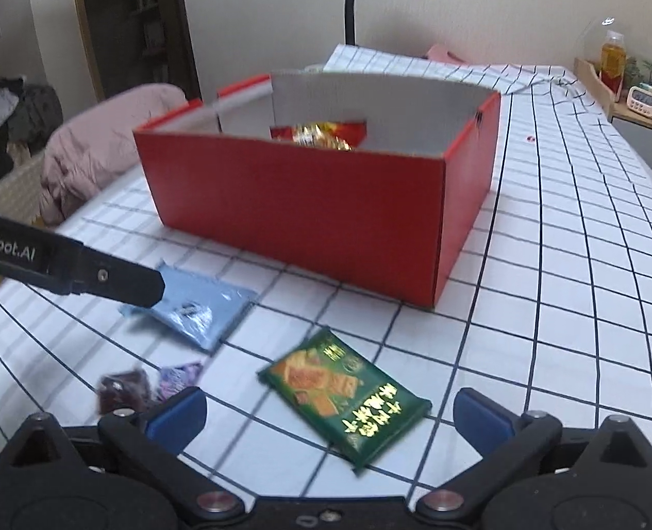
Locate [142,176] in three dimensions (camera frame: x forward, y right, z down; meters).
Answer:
(0.500, -0.263, -0.133)

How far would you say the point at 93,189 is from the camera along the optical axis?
916 millimetres

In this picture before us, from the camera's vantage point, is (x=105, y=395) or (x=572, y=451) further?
(x=105, y=395)

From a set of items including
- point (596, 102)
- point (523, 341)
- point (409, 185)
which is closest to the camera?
point (409, 185)

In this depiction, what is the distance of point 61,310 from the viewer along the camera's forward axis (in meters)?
0.287

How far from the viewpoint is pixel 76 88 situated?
165.5cm

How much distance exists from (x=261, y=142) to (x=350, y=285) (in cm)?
11.9

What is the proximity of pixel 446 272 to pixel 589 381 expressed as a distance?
0.124 meters

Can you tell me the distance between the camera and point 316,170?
0.223m

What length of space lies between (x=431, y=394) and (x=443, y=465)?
4.4cm

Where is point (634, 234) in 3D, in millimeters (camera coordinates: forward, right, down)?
(304, 318, -40)

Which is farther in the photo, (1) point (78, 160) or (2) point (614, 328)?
(1) point (78, 160)

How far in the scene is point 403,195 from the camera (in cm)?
20.5

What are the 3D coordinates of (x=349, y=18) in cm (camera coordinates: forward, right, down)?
(86.0, 5.7, -65.0)

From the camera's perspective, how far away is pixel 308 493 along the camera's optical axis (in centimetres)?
16.2

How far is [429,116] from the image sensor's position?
0.374 m

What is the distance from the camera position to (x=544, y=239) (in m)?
0.305

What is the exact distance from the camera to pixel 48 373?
0.753 feet

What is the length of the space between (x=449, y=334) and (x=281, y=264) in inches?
5.54

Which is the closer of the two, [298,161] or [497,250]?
[298,161]

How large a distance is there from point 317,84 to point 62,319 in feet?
1.203

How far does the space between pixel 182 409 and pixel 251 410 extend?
0.348ft

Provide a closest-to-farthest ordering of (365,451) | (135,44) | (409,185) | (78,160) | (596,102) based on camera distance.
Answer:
(365,451), (409,185), (596,102), (78,160), (135,44)
